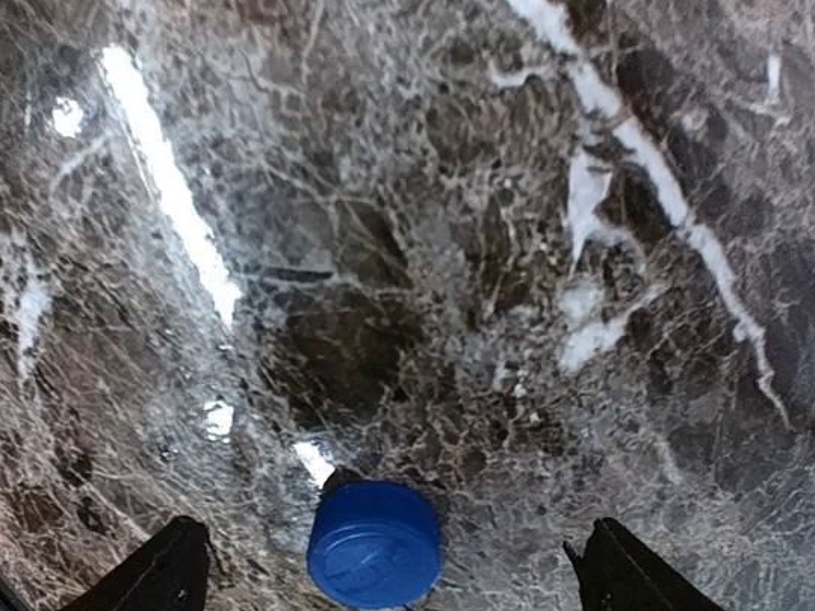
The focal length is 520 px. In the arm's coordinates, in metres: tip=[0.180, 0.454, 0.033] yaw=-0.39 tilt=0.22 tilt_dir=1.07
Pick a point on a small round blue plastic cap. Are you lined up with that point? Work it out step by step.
Small round blue plastic cap: at (372, 551)
Spot straight below the gripper: (395, 533)
Offset right in the image: about -0.006 m
Offset up in the image: about -0.005 m
Image right, in the arm's axes = (cos(yaw), sin(yaw)) = (cos(-0.39), sin(-0.39)) = (0.925, -0.380)
Image up, in the arm's axes = (-sin(yaw), cos(yaw)) = (0.380, 0.925)
Move = offset right * image right + offset up * image up = -0.006 * (0.925, -0.380) + (-0.005) * (0.380, 0.925) = (-0.007, -0.002) m
New position = tip + move = (0.180, 0.454) + (-0.007, -0.002) = (0.173, 0.452) m
Length of the move = sqrt((-0.007)^2 + (-0.002)^2) = 0.007 m
Lined up (within 0.02 m)? 0.007 < 0.02, so yes
